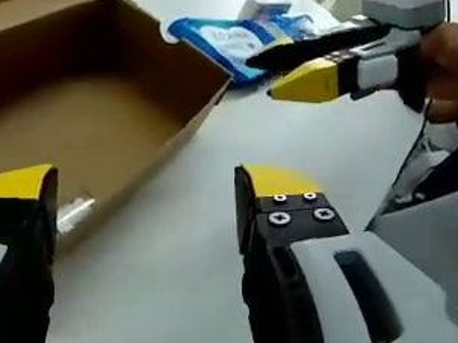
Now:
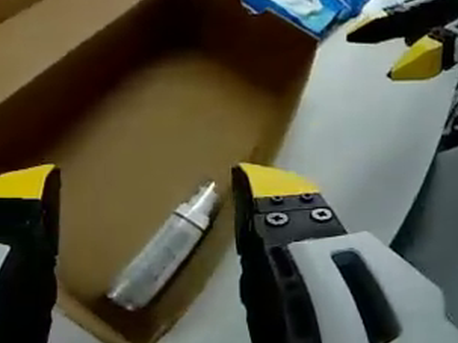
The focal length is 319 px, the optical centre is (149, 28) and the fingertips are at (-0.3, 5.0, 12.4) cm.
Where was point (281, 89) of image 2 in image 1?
[186, 119]
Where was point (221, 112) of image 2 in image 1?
[123, 134]
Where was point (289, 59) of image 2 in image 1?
[200, 92]
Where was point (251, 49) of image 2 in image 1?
[164, 77]
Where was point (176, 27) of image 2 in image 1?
[100, 50]
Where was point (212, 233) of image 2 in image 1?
[88, 243]
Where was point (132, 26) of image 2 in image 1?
[49, 36]
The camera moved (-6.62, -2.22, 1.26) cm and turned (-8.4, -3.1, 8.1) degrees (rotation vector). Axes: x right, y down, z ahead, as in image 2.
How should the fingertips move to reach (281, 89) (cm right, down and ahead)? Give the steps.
In image 1: (186, 119)
Lens distortion: too large to triangulate
Depth ≈ 31.7 cm
Right of the camera ≈ 14.3 cm
Down from the camera ≈ 6.6 cm
Offset = (right, down, depth) - fingertips = (14.3, 6.6, 31.7) - (-0.3, 5.0, 12.4) = (14.6, 1.6, 19.3) cm
Between the fingers? no
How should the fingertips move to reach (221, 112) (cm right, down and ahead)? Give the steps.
In image 1: (123, 134)
Lens distortion: small
Without the rotation = (123, 134) rotated by (8.4, 3.1, -8.1) degrees = (152, 85)
Shift in x = 152 - 221 = -69 px
Pixels from centre = 152 - 149 = 3 px
Depth = (focal length * move right - pixels from centre * move ahead) / shift = (319 * (-6.62) - 3 * 1.26) / (-69) = (-2111.78 - 3.78) / (-69) = -2115.56 / (-69) = 30.7 cm
Right of the camera ≈ 7.2 cm
Down from the camera ≈ 8.5 cm
Offset = (right, down, depth) - fingertips = (7.2, 8.5, 30.7) - (-0.3, 5.0, 12.4) = (7.5, 3.5, 18.3) cm
Between the fingers? no
